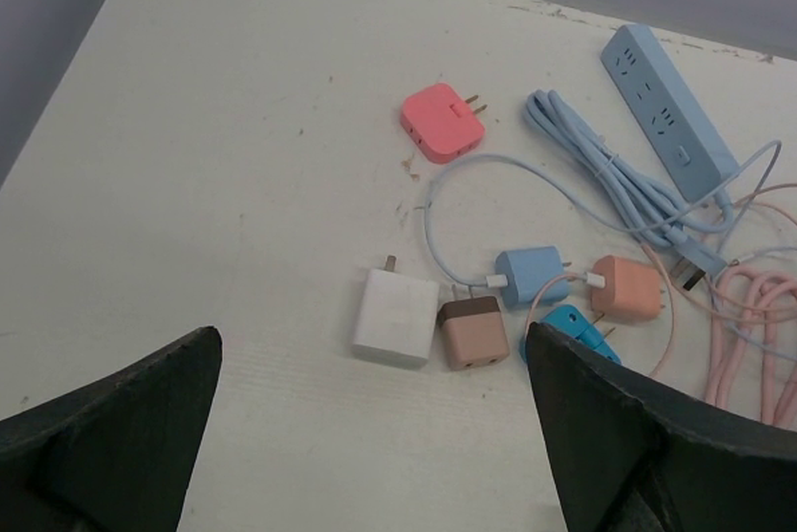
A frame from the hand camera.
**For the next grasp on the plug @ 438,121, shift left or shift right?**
right

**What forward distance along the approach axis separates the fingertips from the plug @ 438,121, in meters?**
0.292 m

